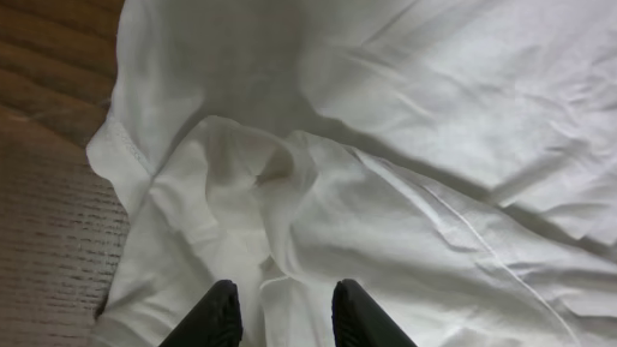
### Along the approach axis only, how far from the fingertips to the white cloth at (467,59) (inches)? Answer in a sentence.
In the pointing direction, the distance still to close between the jaws and the white cloth at (467,59) is 4.3 in.

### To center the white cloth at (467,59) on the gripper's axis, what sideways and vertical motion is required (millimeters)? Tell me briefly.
Go 82 mm to the right and 36 mm up.

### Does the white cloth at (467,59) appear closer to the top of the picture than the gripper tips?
Yes.

